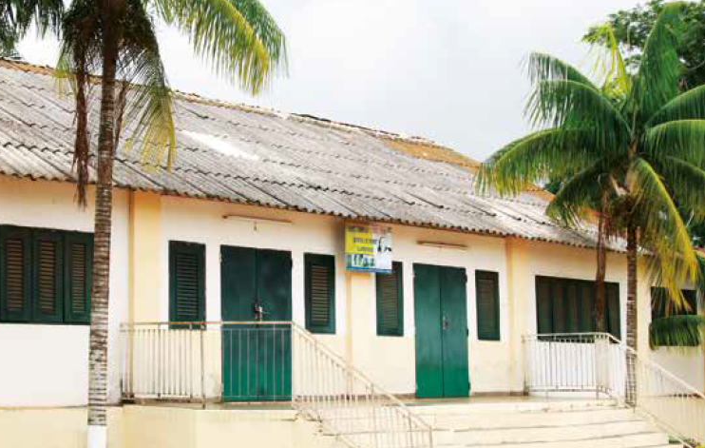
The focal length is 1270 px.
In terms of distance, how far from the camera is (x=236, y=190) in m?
16.4

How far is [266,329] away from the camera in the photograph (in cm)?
1661

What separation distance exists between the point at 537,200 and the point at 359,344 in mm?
7677

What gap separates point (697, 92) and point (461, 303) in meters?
4.97

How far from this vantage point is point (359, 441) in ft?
46.5

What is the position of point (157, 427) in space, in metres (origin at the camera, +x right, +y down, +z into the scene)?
(-2.28, 2.38, 14.81)

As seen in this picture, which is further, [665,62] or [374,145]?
[374,145]

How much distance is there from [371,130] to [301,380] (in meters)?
12.4

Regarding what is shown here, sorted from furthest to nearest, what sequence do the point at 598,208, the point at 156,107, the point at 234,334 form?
the point at 598,208 > the point at 234,334 > the point at 156,107

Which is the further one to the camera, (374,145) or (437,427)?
(374,145)

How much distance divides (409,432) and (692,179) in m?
6.84

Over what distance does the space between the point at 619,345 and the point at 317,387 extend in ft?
24.4

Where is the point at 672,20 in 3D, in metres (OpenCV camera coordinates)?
(4.89, -3.11, 19.35)

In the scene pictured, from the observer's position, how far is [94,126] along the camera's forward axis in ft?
56.9

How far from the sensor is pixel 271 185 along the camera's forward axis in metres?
17.5

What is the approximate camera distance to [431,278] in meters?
20.0

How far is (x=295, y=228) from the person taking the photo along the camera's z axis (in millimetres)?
17950

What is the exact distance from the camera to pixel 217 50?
1264cm

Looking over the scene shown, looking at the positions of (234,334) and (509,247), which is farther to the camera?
(509,247)

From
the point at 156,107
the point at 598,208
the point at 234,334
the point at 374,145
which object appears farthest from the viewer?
the point at 374,145

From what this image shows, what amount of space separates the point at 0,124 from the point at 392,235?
6.33 meters

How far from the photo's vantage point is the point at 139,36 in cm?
1346

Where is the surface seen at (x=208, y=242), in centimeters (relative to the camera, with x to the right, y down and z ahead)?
(-190, 24, 1671)
